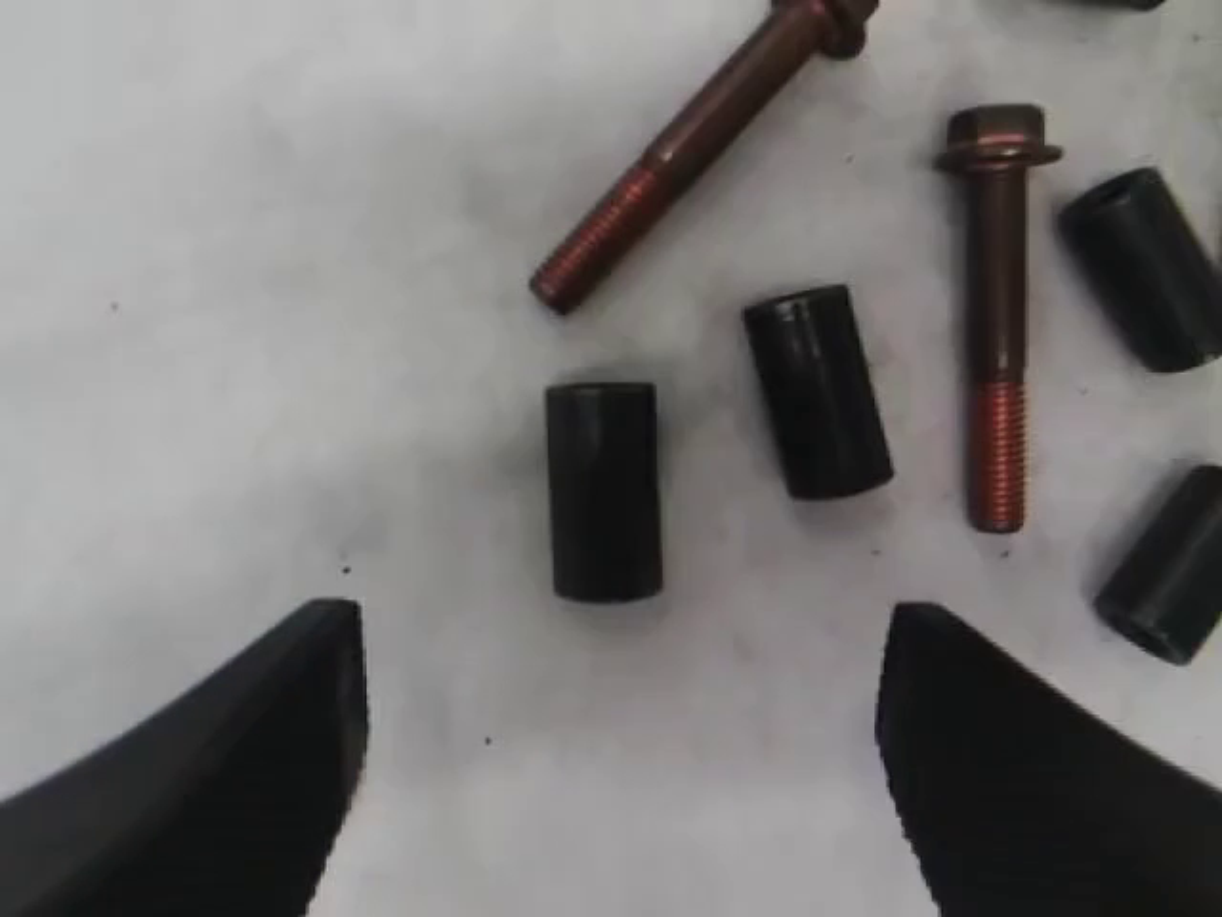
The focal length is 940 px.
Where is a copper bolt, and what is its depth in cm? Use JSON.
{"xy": [995, 142], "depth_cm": 15.6}
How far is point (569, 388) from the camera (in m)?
0.146
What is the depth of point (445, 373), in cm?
15.2
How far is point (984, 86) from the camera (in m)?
0.170
